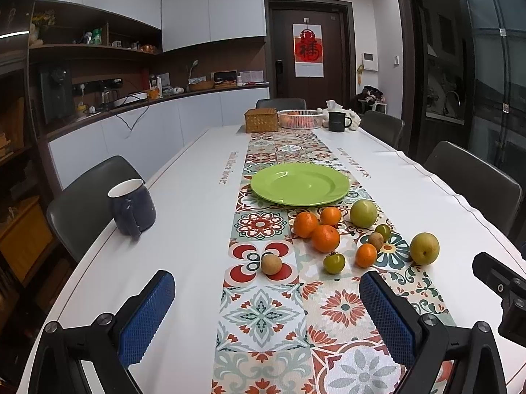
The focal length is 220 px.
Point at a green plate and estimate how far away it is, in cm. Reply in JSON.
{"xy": [297, 184], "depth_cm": 50.7}
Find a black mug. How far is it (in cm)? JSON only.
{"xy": [133, 210], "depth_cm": 35.2}
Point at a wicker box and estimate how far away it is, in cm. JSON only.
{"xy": [260, 120], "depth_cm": 100.5}
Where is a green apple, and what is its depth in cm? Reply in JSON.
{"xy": [424, 248], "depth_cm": 25.4}
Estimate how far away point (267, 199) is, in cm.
42.1
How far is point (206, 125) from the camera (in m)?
2.017
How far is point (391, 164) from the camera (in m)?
0.631
